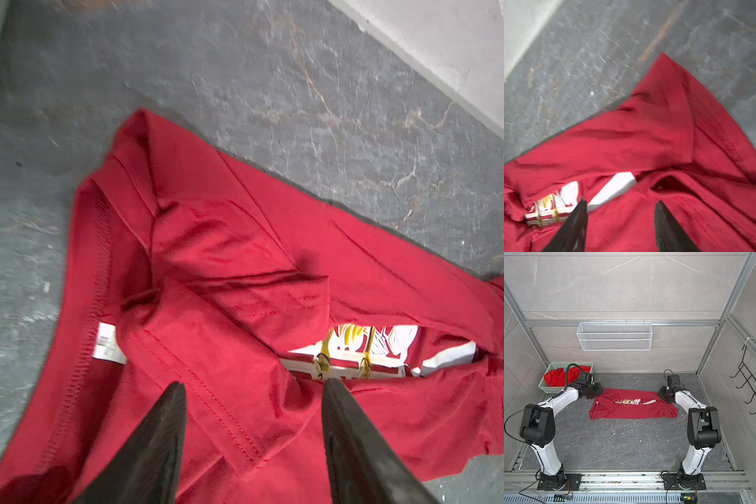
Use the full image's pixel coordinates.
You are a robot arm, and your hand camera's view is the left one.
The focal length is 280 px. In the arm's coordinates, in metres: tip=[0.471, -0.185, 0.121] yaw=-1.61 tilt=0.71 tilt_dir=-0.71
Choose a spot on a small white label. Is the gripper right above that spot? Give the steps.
Small white label: pixel (107, 346)
Where the gripper would land: (184, 342)
Gap right in the picture ≈ -0.040 m
Gap up in the picture ≈ -0.002 m
Picture right, in the arm's axes = (cos(yaw), sin(yaw)) = (cos(-1.61), sin(-1.61)) = (-0.039, -0.999)
Picture up, in the arm's axes = (-sin(yaw), cos(yaw)) = (0.999, -0.039)
Move = gap right * picture right + gap up * picture up = -0.040 * (-0.039, -0.999) + (-0.002) * (0.999, -0.039) = (0.000, 0.040) m
Goal = tip + move = (0.471, -0.185) + (0.000, 0.040) = (0.471, -0.145) m
Distance to move = sqrt(0.000^2 + 0.040^2) = 0.040 m
Lined up (within 0.02 m)? 0.040 >= 0.02, so no
